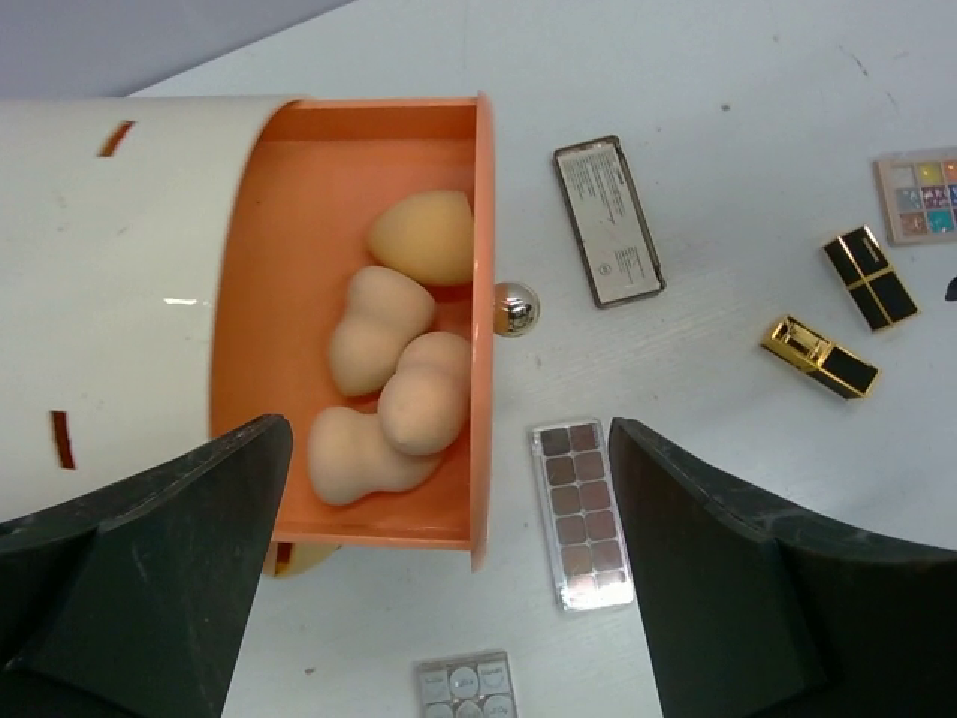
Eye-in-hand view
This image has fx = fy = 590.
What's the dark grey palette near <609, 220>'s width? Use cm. 5.2 cm.
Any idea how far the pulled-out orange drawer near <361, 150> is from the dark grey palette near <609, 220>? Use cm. 22.6 cm.
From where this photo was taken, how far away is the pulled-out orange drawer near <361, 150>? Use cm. 27.9 cm.
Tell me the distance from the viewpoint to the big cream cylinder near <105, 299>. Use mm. 201 mm.
